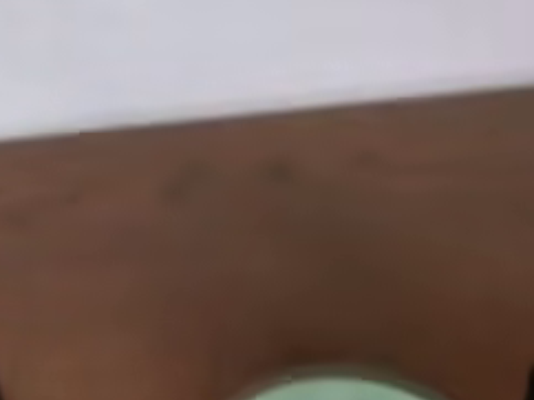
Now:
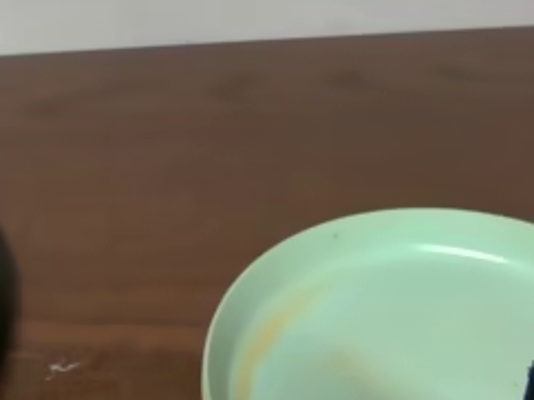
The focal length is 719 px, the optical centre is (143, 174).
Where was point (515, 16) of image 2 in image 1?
[431, 86]
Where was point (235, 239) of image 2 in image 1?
[185, 386]
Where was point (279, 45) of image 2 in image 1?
[219, 124]
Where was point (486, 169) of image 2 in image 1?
[392, 292]
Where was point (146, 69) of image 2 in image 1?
[100, 162]
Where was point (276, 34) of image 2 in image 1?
[217, 111]
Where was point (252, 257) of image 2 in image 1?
out of view
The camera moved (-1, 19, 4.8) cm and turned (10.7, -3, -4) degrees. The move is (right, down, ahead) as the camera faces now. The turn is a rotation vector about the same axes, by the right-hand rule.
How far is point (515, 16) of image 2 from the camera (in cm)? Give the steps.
Match in image 1: (431, 86)
Lens distortion: small
With the camera's turn undone = (431, 86) rotated by (-10.7, 3, 4) degrees = (476, 242)
Parallax in y = 242 − 16 = 226 px
Pixels from centre = 242 − 174 = 68 px
Depth = (focal length × move down − pixels from centre × move ahead) ÷ parallax = (719 × 19 − 68 × 4.8) ÷ 226 = (13661 − 326.4) ÷ 226 = 13334.6 ÷ 226 = 59.0 cm
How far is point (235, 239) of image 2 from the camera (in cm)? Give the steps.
Match in image 1: (185, 386)
Lens distortion: small
With the camera's turn undone = (185, 386) rotated by (-10.7, 3, 4) degrees = (207, 548)
Parallax in y = 548 − 239 = 309 px
Pixels from centre = 548 − 174 = 374 px
Depth = (focal length × move down − pixels from centre × move ahead) ÷ parallax = (719 × 19 − 374 × 4.8) ÷ 309 = (13661 − 1795.2) ÷ 309 = 11865.8 ÷ 309 = 38.4 cm
